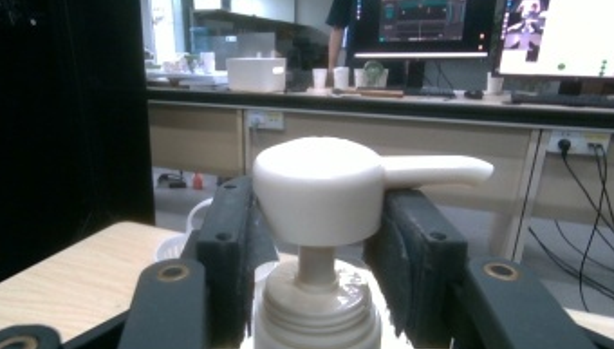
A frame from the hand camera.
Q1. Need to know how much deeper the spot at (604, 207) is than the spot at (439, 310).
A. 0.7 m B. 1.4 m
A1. B. 1.4 m

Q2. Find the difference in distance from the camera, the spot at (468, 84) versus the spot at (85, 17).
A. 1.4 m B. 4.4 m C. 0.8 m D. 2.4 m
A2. C. 0.8 m

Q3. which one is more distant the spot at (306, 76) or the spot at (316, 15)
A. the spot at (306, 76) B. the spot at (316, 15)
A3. B. the spot at (316, 15)

